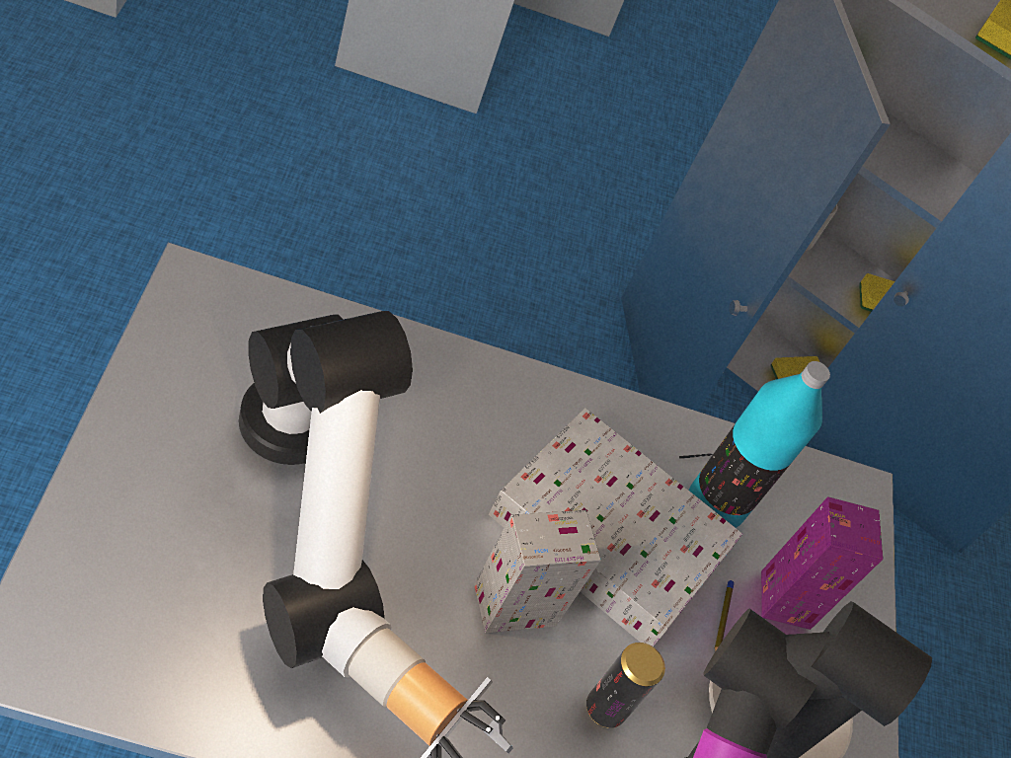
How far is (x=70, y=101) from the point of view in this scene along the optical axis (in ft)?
9.164

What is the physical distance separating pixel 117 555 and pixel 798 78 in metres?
1.357

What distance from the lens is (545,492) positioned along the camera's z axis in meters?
1.644

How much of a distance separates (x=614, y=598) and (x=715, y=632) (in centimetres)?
15.7

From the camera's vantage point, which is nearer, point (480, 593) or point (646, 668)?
point (646, 668)

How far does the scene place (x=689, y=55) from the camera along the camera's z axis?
3510 millimetres

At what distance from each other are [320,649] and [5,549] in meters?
0.998

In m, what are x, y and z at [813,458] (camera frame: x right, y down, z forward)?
(0.452, 0.117, 1.888)

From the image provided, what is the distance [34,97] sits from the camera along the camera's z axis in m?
2.771

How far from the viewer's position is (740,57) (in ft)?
11.713

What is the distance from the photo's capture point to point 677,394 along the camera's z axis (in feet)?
8.344

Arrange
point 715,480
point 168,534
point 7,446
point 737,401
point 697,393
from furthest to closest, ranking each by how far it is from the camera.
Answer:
point 737,401
point 697,393
point 7,446
point 715,480
point 168,534

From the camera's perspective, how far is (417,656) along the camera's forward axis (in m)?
1.374

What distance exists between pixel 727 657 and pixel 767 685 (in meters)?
0.042

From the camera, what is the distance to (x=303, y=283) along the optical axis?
2.666m

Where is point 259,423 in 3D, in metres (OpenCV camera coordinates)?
(-0.311, 0.057, 1.622)

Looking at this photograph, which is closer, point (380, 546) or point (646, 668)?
point (646, 668)
